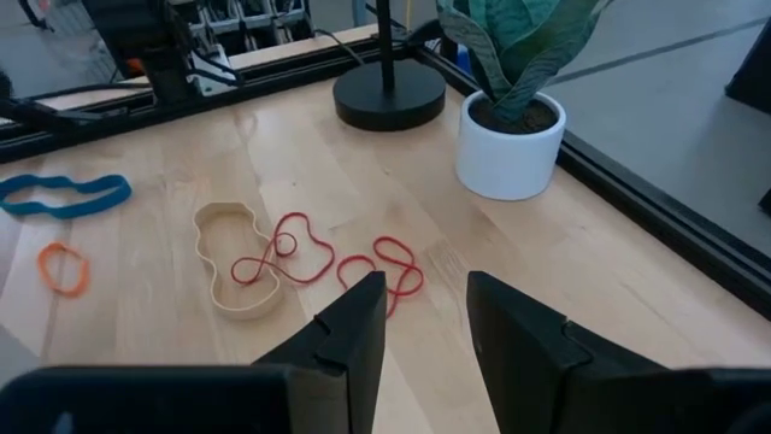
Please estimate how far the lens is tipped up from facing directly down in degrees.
46
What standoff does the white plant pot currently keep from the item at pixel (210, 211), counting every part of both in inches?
8
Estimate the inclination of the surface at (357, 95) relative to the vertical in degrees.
89
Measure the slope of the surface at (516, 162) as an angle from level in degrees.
90
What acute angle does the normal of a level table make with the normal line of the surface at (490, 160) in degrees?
89
